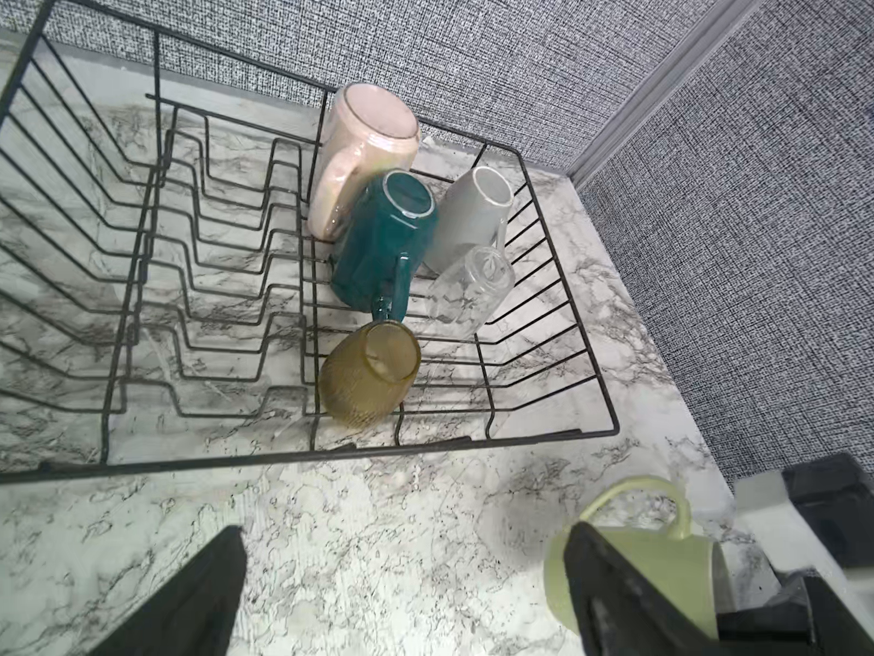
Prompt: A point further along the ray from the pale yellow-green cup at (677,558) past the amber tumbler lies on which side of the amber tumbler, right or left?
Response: Left

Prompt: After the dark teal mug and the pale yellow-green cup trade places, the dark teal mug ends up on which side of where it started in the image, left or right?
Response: Right

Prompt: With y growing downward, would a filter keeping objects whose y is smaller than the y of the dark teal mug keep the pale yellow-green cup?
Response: No

